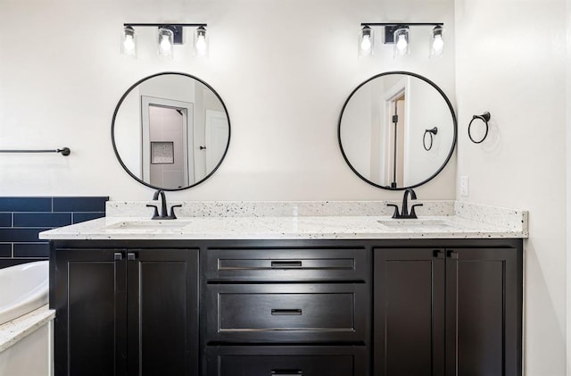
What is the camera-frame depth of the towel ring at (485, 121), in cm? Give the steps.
Edge pixels: (484, 112), (480, 143)
Real size across the view: about 17.4 cm
Apparent size = sqrt((484 - 480)^2 + (143 - 112)^2) = 31 px
Focal length: about 320 px
Distance from the camera = focal length * real size / apparent size = 320 * 17.4 / 31 = 179.6 cm
